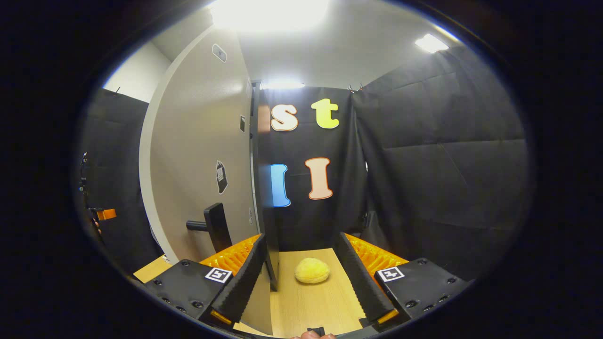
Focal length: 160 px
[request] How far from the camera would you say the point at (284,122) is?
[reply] Looks like 95.1 cm.
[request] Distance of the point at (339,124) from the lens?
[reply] Its depth is about 101.4 cm.
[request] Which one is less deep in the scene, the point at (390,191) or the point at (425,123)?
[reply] The point at (425,123) sits closer.
